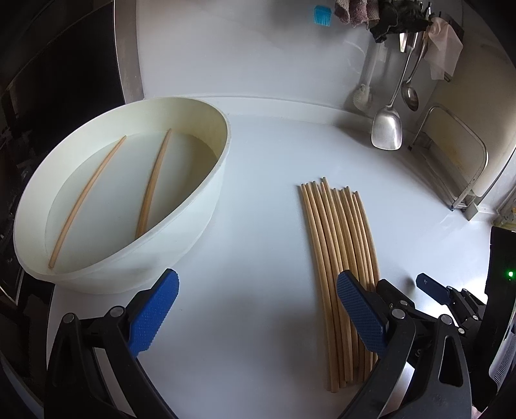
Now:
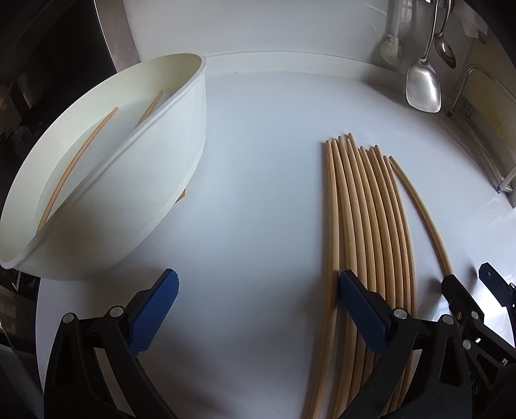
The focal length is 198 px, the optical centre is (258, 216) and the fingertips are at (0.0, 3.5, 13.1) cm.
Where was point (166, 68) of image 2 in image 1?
[174, 108]
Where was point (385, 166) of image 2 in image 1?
[352, 202]
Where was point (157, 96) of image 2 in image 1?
[167, 133]
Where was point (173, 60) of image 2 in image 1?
[182, 103]
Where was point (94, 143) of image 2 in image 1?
[108, 169]
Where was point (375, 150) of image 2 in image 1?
[346, 190]
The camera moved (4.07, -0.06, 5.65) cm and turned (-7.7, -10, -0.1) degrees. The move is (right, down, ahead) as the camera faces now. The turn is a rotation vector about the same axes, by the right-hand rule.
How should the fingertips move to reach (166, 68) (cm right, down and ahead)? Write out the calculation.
Match in image 1: (174, 108)
Lens distortion: too large to triangulate
Depth by eye ≈ 18.0 cm
Right of the camera ≈ -11.7 cm
Down from the camera ≈ -18.9 cm
Offset = (right, down, depth) − fingertips = (-11.7, -18.9, 18.0) − (0.0, 3.5, 13.1) = (-11.7, -22.4, 4.9) cm
Would closing now pinch that exact spot? no
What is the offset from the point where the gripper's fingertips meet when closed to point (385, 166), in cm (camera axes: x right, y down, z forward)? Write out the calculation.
Match in image 1: (352, 202)
Lens distortion: too large to triangulate
Depth by eye ≈ 15.5 cm
Right of the camera ≈ 12.0 cm
Down from the camera ≈ -4.7 cm
Offset = (right, down, depth) − fingertips = (12.0, -4.7, 15.5) − (0.0, 3.5, 13.1) = (12.0, -8.2, 2.4) cm
Would closing now pinch that exact spot? no
